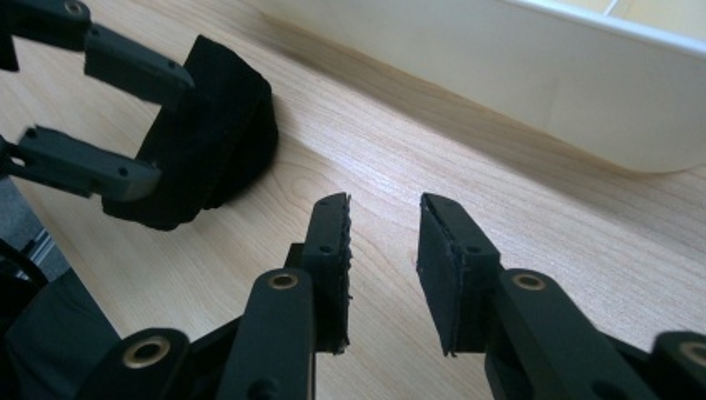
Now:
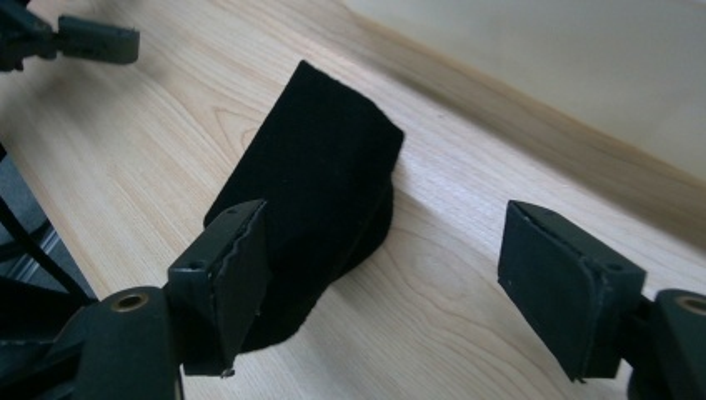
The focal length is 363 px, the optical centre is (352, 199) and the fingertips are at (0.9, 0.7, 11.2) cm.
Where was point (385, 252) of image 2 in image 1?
[273, 179]
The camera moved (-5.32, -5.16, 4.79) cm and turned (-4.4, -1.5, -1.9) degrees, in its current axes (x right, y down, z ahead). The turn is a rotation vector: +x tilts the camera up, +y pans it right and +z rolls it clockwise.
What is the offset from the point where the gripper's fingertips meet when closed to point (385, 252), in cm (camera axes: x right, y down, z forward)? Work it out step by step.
In image 1: (273, 179)
Lens distortion: small
With the camera's turn undone = (273, 179) rotated by (4.4, 1.5, 1.9) degrees = (284, 149)
Shift in y = 149 − 252 = -103 px
Pixels from centre = 149 − 199 = -50 px
Depth = (focal length × move down − pixels from centre × move ahead) / shift = (363 × (-5.16) − (-50) × 4.79) / (-103) = (-1873.08 − (-239.5)) / (-103) = -1633.58 / (-103) = 15.9 cm
Right of the camera = (x − centre x) × depth / focal length = (385 − 352) × 15.9 / 363 = 1.4 cm
Down from the camera = (y − centre y) × depth / focal length = (252 − 199) × 15.9 / 363 = 2.3 cm
Offset = (right, down, depth) − fingertips = (1.4, 2.3, 15.9) − (0.9, 0.7, 11.2) = (0.5, 1.6, 4.7) cm
Is that point where the fingertips would close? no
